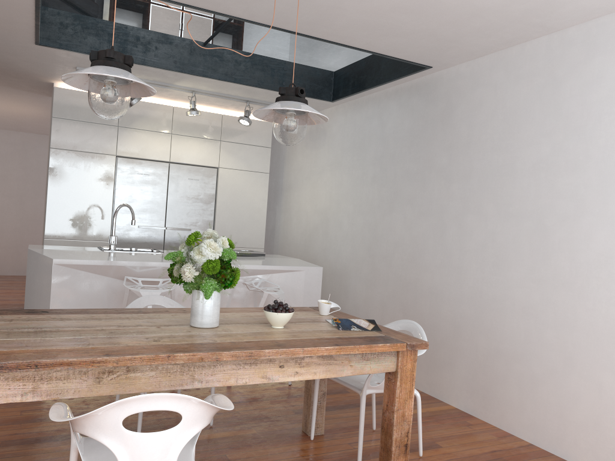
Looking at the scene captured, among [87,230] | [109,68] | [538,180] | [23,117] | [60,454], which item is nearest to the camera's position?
[109,68]

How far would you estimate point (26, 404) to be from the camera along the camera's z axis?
3281 millimetres

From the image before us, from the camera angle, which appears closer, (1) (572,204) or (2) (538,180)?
(1) (572,204)

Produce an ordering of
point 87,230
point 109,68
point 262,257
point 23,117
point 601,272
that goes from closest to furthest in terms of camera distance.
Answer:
1. point 109,68
2. point 601,272
3. point 262,257
4. point 87,230
5. point 23,117

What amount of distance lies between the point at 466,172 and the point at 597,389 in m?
1.66

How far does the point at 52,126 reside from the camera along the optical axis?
5.36m

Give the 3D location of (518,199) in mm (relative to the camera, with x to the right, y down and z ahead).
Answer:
(1353, -199, 3423)

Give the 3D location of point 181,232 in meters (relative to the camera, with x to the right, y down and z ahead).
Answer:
(-1.42, 0.02, 6.00)

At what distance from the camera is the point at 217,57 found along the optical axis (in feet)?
15.9

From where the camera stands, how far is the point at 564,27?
3.16 m

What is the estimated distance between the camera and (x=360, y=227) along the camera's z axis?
505cm

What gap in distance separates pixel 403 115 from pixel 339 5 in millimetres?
1632

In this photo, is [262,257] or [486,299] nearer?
[486,299]

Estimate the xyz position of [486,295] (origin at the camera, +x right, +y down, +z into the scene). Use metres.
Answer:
(1.21, 0.44, 3.61)

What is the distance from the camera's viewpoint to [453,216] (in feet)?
12.9

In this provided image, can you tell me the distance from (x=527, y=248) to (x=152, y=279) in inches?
103

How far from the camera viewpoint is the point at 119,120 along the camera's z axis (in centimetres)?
565

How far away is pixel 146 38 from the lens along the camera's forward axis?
456 centimetres

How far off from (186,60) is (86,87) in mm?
2576

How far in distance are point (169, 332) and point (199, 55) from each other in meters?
3.25

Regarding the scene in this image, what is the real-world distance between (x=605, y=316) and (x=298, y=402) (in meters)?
1.99

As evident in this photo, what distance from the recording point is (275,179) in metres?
6.92
